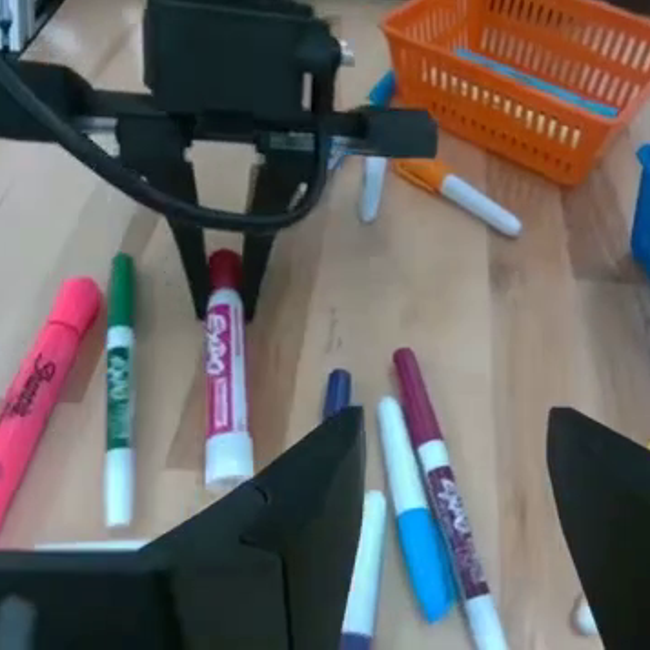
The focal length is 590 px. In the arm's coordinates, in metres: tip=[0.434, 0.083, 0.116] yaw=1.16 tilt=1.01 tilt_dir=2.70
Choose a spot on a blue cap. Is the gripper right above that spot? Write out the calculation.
Blue cap: pixel (421, 539)
Spot straight below the gripper: (412, 590)
Gap right in the picture ≈ 0.004 m
Gap up in the picture ≈ 0.017 m
Picture right, in the arm's axes = (cos(yaw), sin(yaw)) = (cos(1.16), sin(1.16)) = (0.399, 0.917)
Picture up, in the arm's axes = (-sin(yaw), cos(yaw)) = (-0.917, 0.399)
Move = gap right * picture right + gap up * picture up = 0.004 * (0.399, 0.917) + 0.017 * (-0.917, 0.399) = (-0.014, 0.010) m
Goal = tip + move = (0.434, 0.083) + (-0.014, 0.010) = (0.420, 0.093) m
Distance to move = sqrt((-0.014)^2 + 0.010^2) = 0.017 m
Lined up (within 0.02 m)? 0.017 < 0.02, so yes
